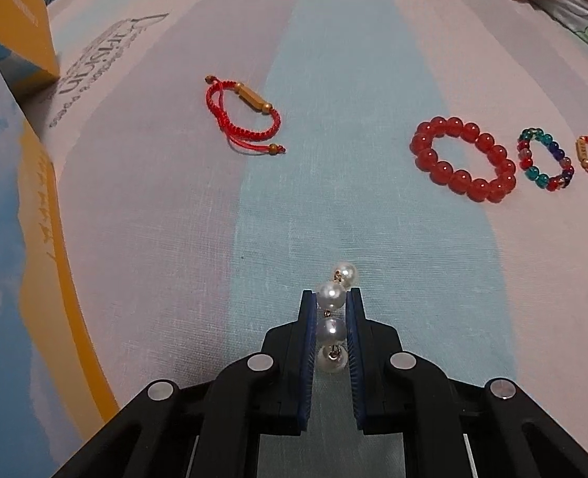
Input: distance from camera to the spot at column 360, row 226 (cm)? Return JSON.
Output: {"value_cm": 17.3}
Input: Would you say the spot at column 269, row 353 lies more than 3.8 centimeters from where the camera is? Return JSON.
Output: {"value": true}
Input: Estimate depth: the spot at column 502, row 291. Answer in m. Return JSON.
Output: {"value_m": 0.151}
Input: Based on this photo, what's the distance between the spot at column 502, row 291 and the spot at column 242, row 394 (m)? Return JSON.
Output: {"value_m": 0.152}
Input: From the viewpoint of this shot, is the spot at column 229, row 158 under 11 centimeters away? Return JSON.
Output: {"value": false}
